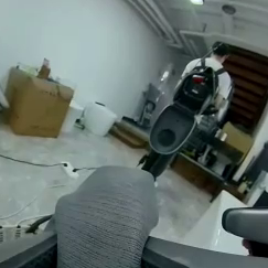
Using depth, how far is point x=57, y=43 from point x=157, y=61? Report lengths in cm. About 277.3 cm
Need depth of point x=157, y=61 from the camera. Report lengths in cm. About 427.8 cm
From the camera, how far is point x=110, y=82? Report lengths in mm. About 3322 mm
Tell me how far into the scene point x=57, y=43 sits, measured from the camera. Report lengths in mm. About 2127 mm
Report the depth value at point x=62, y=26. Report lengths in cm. About 206.6 cm
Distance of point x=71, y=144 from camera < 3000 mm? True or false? True
